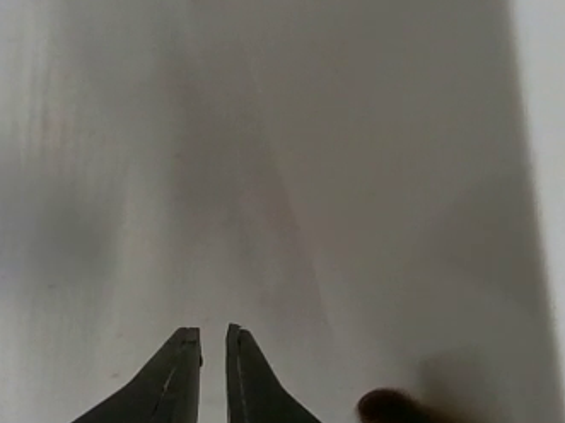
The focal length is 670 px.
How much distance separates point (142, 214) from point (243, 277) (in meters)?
0.044

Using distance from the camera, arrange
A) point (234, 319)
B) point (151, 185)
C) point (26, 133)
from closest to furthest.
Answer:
point (26, 133)
point (151, 185)
point (234, 319)

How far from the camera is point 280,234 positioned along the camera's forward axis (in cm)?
23.6

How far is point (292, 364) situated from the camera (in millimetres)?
250

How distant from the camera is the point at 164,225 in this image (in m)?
0.213

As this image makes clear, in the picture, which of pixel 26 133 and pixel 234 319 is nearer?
pixel 26 133

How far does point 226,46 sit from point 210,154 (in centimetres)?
3.3

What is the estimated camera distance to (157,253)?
0.702 feet

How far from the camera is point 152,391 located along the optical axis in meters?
0.100

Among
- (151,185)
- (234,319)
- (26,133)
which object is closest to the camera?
(26,133)

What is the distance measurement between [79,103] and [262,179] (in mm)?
66

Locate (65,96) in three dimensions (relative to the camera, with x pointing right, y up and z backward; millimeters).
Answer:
(-62, 33, -190)

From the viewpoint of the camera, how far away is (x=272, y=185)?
230mm

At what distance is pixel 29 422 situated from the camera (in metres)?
0.203

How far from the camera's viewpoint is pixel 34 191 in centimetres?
19.1

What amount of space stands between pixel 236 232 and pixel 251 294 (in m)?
0.024

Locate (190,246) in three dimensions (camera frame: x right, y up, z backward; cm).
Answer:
(-3.1, -1.2, -22.0)

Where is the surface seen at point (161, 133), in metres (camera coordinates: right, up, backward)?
(-0.038, 0.024, -0.207)

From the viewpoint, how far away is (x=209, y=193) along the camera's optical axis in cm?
21.9

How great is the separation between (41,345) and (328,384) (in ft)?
0.374

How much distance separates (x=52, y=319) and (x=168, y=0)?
102mm

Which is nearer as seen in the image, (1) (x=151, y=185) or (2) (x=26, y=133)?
(2) (x=26, y=133)
